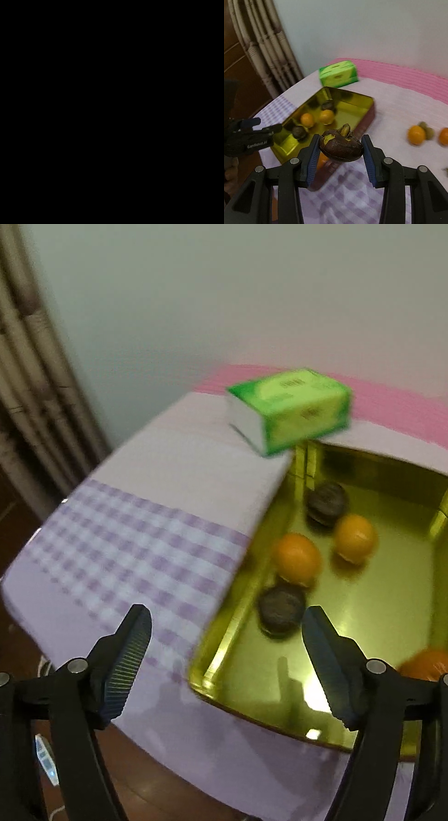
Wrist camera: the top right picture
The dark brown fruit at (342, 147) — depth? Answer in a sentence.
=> The depth is 9.8cm.
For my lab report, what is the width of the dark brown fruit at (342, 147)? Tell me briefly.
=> roughly 3.4cm
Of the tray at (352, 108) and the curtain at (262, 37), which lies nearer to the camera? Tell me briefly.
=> The tray, it seems.
